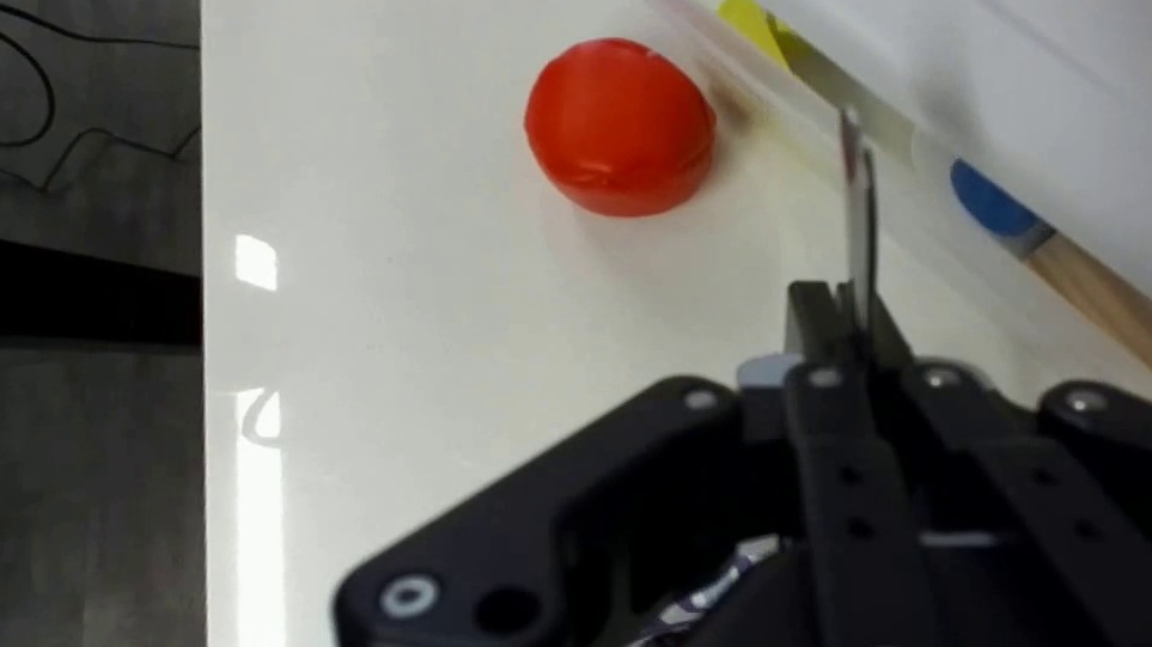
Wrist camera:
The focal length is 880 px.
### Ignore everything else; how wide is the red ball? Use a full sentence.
Measured across, the red ball comes to 6.1 centimetres.

